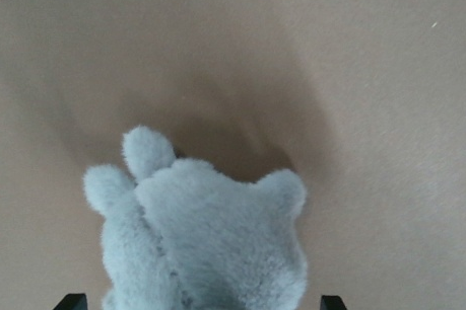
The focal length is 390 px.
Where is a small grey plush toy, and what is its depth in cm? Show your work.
Pixel: (199, 267)
Edges: (105, 266), (307, 266)
Apparent size = 307 - 105 = 202 px
True size ≈ 7.9 cm
Depth = focal length * true size / apparent size = 390 * 7.9 / 202 = 15.3 cm
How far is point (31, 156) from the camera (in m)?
0.215
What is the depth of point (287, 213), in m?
0.158
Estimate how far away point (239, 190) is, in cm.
15.2
